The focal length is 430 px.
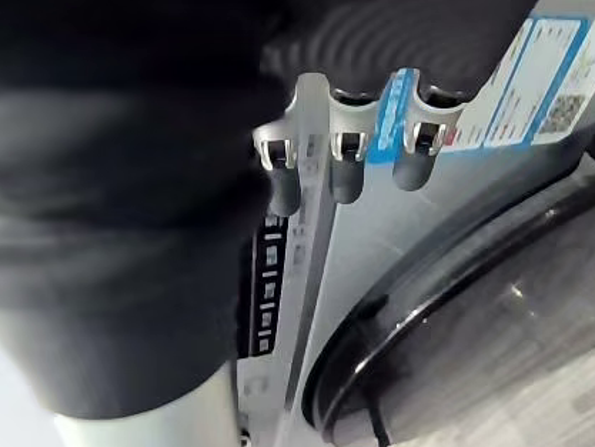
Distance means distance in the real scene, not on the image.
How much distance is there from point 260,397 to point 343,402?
2.66 inches

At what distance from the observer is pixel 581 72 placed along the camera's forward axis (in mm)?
233

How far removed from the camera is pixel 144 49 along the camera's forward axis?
0.047m

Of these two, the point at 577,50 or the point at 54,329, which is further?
the point at 577,50

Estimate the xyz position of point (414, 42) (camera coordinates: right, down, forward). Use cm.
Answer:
(2.0, -3.2, 7.6)

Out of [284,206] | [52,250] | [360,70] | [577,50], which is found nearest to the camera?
[52,250]

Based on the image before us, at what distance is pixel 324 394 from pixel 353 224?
0.566 ft

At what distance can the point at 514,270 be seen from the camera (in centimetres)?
29.3

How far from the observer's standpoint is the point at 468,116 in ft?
0.738

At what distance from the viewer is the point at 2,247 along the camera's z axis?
58 millimetres

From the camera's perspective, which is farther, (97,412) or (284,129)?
(284,129)

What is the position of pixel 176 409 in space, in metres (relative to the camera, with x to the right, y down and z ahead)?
(-0.021, 0.033, 0.078)

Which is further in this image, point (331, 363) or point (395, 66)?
point (331, 363)

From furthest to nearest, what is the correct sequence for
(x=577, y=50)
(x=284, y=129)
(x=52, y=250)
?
(x=577, y=50)
(x=284, y=129)
(x=52, y=250)

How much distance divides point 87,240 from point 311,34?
0.043m

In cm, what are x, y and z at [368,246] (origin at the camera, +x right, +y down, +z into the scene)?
(4.6, 1.4, 27.5)

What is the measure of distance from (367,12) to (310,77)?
4.75 inches

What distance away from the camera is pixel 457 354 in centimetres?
37.8

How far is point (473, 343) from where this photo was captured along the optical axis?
1.217 feet

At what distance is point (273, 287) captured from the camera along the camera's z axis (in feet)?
0.864

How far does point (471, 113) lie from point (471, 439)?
133.2 centimetres

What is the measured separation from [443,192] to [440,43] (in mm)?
197

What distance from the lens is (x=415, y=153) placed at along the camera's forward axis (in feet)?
0.495
